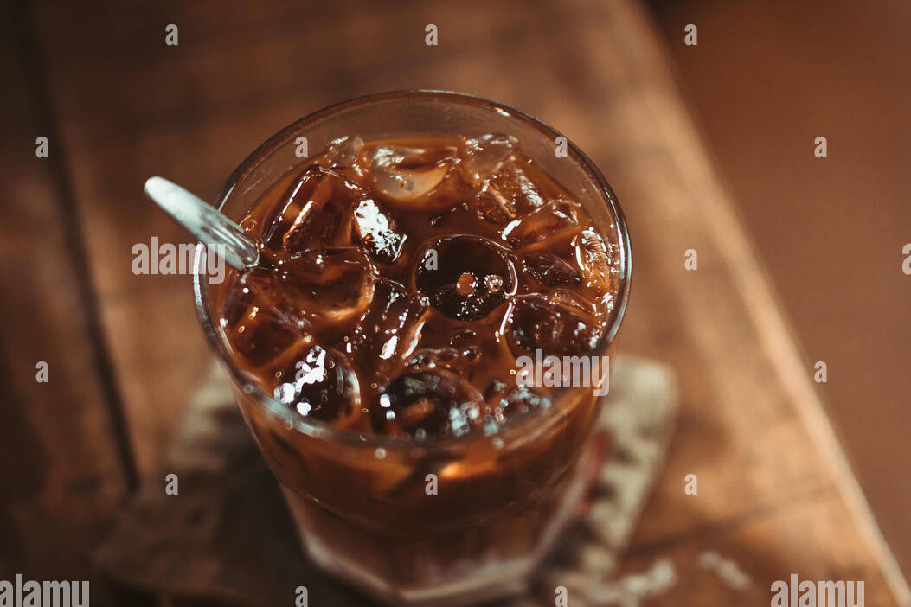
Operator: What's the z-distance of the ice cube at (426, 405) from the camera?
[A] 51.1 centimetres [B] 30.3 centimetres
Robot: B
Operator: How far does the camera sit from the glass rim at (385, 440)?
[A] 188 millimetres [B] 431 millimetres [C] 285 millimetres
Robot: C
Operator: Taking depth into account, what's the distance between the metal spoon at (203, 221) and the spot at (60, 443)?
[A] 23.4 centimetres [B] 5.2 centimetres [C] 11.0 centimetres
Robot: C
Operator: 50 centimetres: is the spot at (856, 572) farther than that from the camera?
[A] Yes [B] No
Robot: B
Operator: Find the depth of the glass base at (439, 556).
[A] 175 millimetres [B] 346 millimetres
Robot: B
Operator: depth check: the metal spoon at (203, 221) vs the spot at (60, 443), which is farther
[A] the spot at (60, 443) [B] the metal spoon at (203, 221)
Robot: A
